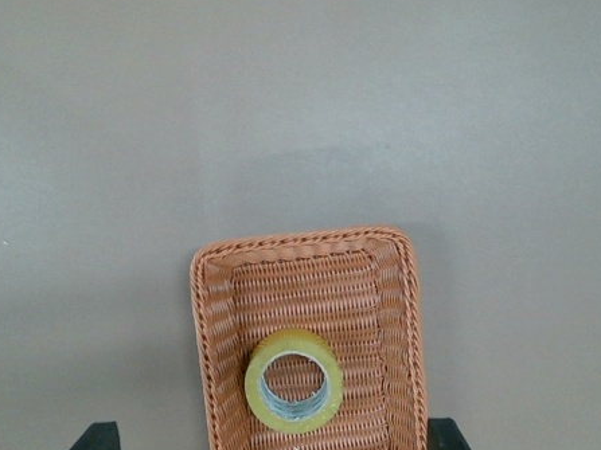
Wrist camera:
Prompt: Which of these is tinier in real life, the tape or the basket seen at (346, 285)?
Response: The tape

Prompt: When the tape is moved to the basket seen at (346, 285), is the motion up or down in the image?
Response: Up

